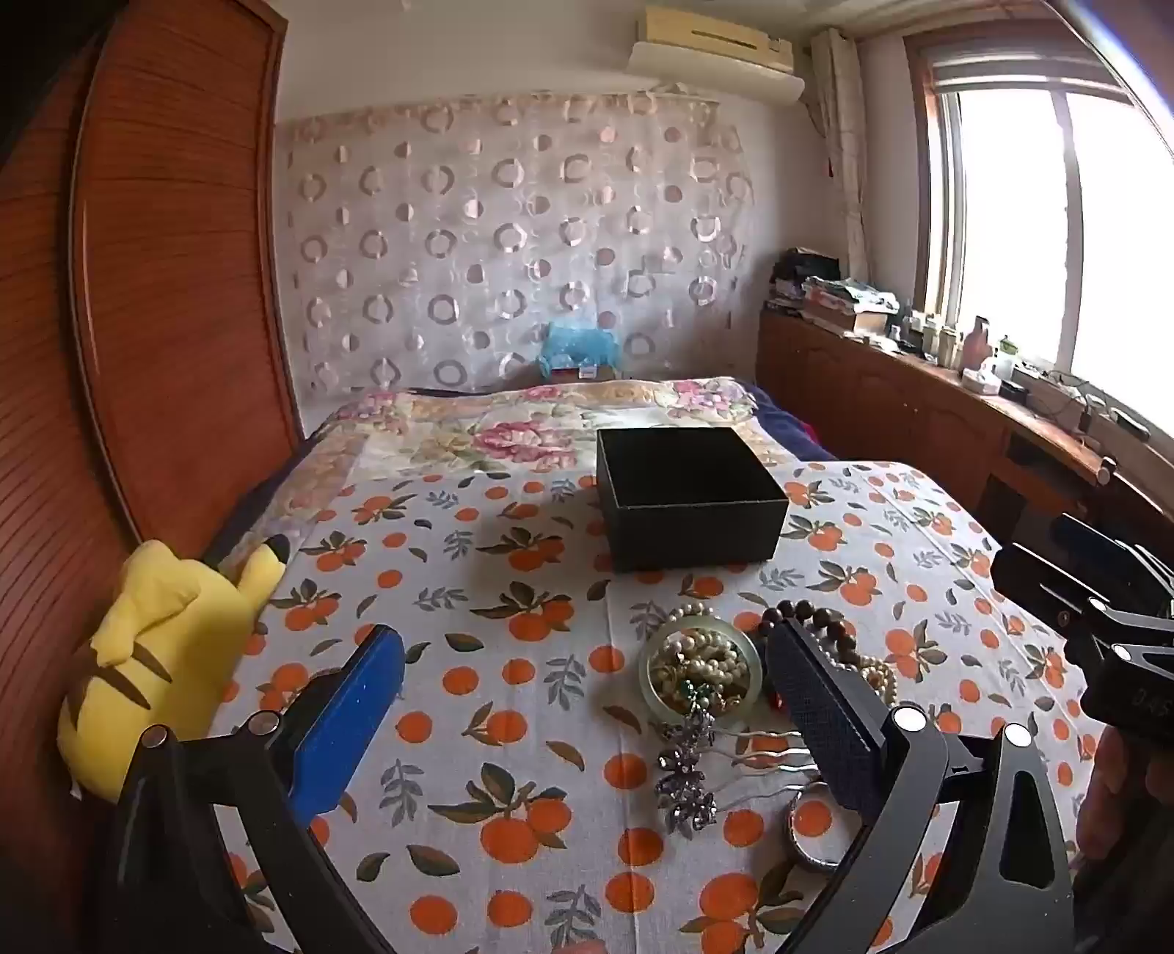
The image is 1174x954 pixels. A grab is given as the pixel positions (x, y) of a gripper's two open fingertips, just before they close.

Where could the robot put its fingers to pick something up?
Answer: [[626, 655], [772, 696]]

